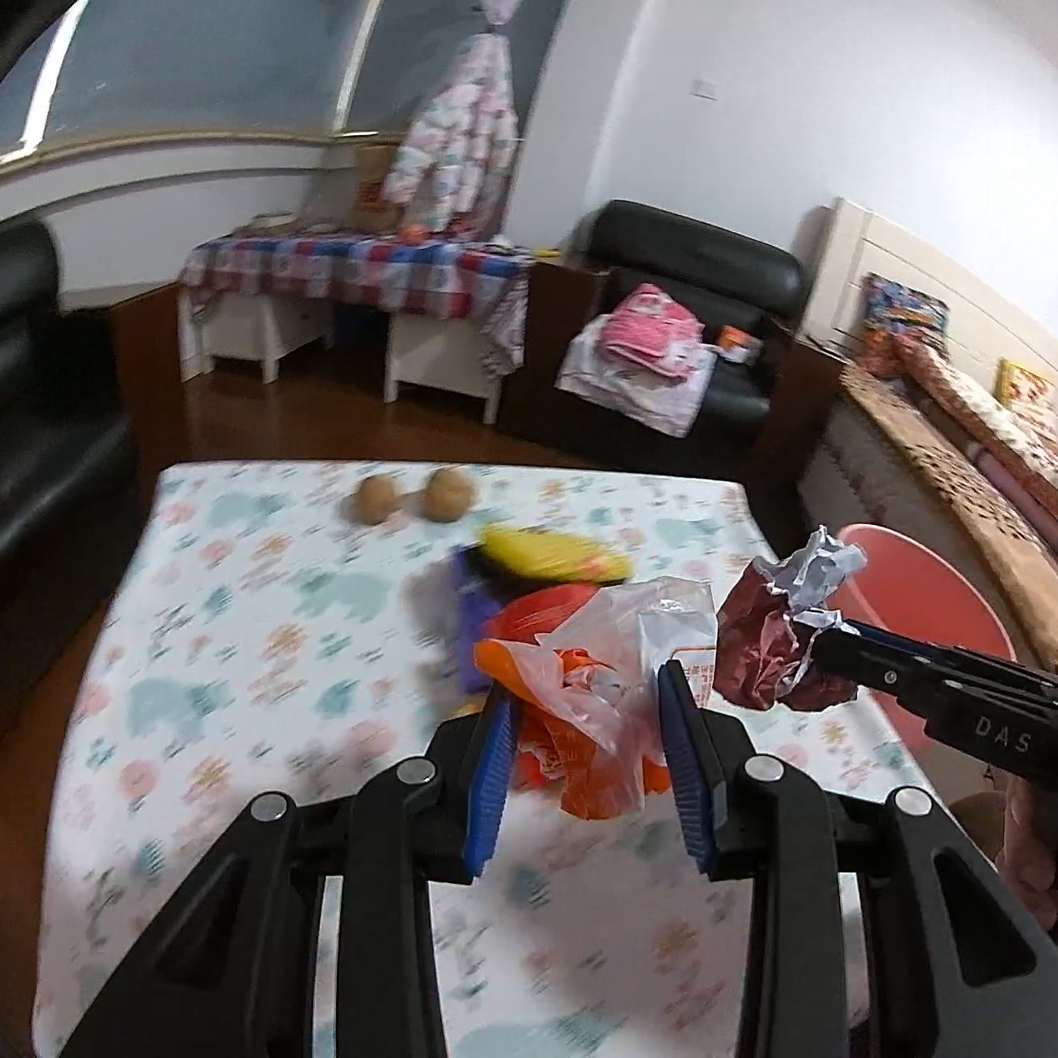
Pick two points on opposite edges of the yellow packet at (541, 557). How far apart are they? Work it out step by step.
Real size ≈ 9.3 cm
Edge pixels: (474, 546), (632, 573)
Size in the image = sqrt((632 - 474)^2 + (573 - 546)^2) = 160 px
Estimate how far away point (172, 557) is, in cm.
25.0
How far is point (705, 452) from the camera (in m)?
1.402
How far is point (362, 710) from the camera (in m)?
0.226
